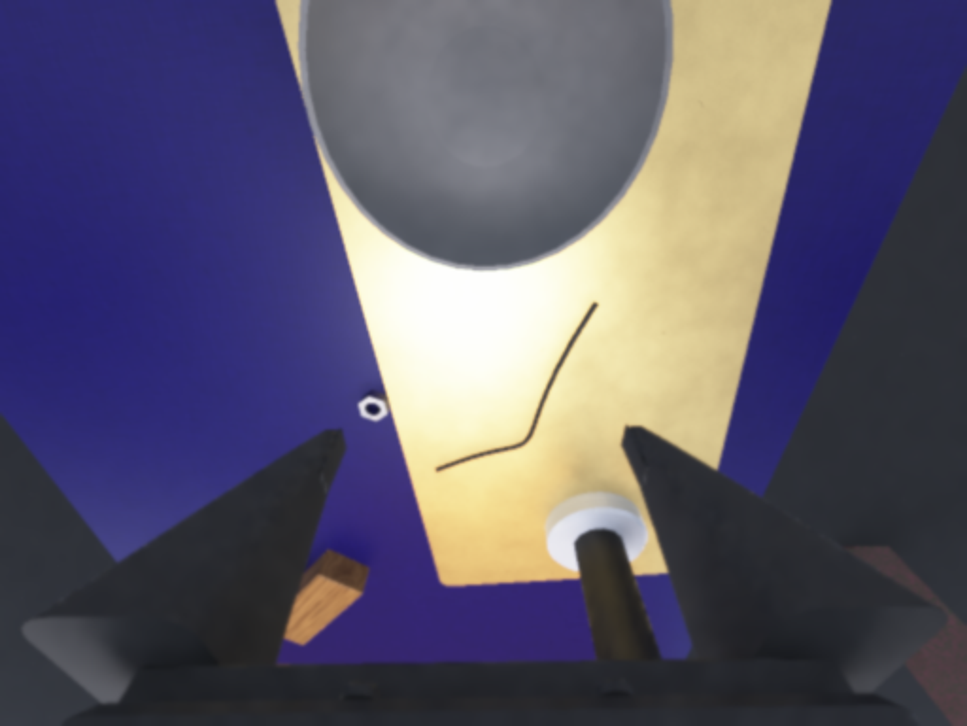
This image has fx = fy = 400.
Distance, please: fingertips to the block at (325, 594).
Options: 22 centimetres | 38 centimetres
38 centimetres
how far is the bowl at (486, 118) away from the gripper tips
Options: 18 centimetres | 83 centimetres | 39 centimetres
18 centimetres
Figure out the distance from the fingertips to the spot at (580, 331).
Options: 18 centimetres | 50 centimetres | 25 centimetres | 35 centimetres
18 centimetres
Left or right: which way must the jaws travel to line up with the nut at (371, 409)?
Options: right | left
left
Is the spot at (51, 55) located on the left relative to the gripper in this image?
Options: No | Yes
Yes
